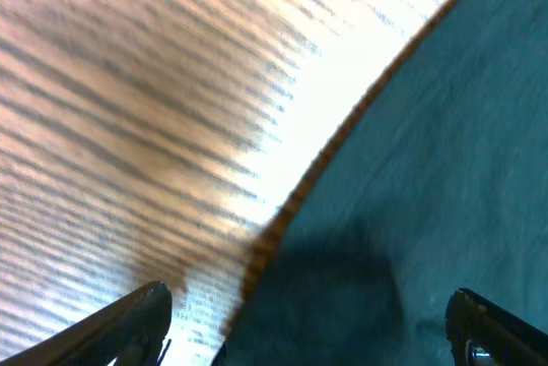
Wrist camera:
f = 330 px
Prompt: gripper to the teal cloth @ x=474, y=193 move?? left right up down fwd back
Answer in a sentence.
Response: The hand-frame displacement from the fingertips to the teal cloth @ x=474, y=193 is 6.2 cm right, 1.4 cm up and 3.9 cm forward.

